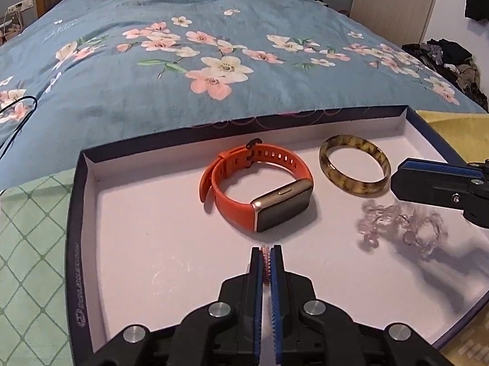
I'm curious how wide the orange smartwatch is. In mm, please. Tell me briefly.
I'd estimate 67 millimeters.
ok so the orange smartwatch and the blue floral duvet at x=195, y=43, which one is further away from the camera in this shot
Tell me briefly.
The blue floral duvet, by depth.
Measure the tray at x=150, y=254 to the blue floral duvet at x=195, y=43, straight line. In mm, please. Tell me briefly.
Best guess: 531 millimeters.
